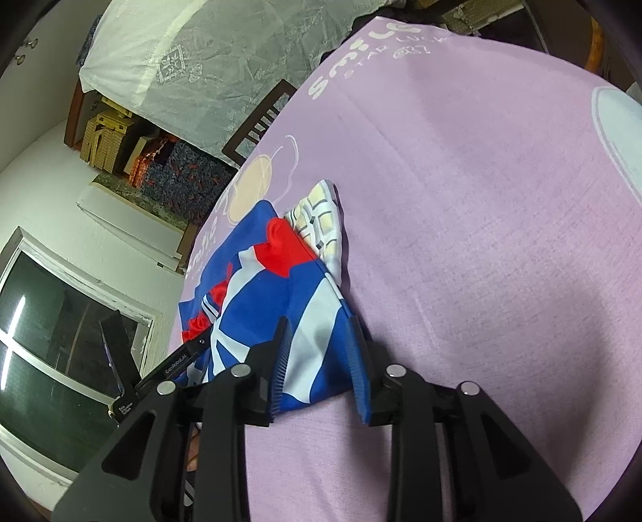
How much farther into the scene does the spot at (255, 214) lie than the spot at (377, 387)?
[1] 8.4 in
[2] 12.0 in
1
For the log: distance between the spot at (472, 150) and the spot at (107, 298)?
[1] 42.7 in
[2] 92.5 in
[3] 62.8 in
3
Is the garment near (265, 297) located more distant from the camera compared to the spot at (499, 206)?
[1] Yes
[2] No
1
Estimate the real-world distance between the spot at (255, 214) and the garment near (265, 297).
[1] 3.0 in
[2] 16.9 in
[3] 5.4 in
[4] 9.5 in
3
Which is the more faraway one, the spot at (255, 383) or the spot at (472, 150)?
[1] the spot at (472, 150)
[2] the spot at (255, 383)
1
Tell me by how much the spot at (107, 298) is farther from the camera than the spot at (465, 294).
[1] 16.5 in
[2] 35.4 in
2
